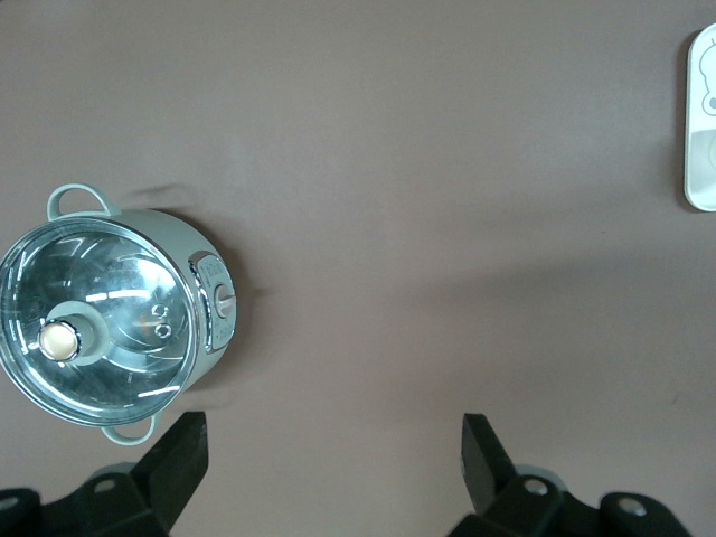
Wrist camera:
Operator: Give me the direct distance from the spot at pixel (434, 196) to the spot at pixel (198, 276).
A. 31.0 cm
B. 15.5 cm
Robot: A
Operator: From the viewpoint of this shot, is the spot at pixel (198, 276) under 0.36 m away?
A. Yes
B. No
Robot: B
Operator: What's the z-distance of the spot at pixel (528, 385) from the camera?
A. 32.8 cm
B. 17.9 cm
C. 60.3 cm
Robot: C
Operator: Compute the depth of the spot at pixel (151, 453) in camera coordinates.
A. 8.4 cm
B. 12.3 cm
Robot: B
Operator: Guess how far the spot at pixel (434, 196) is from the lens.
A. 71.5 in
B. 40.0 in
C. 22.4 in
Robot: C
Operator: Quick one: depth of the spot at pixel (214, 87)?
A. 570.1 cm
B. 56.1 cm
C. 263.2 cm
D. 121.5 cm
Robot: B
